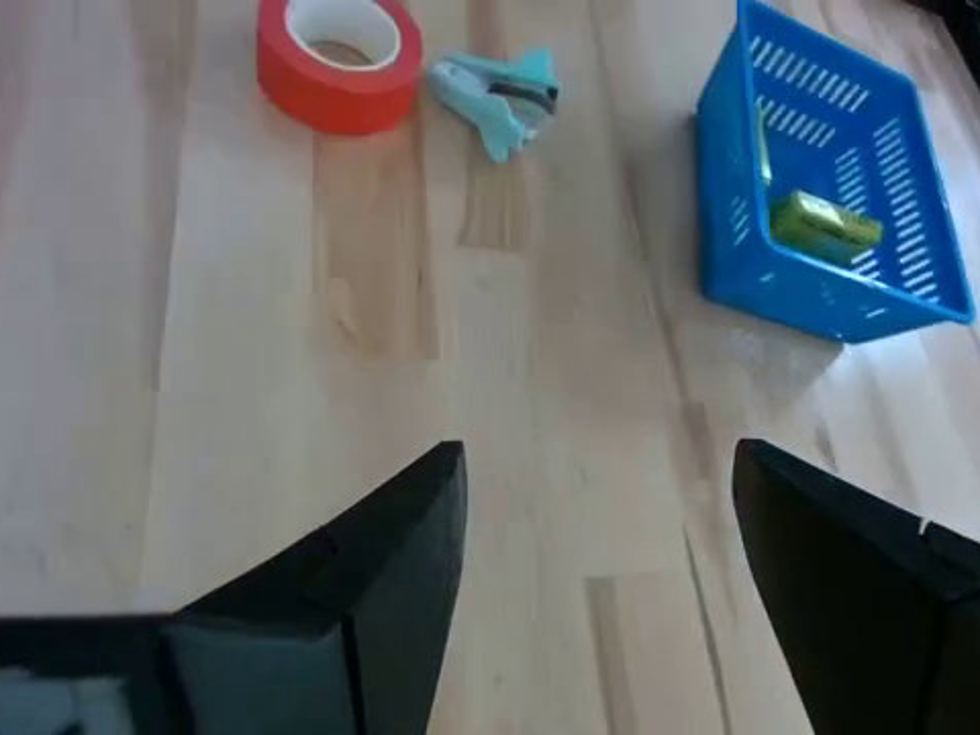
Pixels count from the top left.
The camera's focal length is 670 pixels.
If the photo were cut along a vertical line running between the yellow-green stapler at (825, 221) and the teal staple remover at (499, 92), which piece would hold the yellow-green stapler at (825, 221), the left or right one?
right
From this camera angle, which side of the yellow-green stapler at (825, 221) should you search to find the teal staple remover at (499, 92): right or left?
left
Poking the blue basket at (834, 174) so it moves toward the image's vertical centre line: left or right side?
right
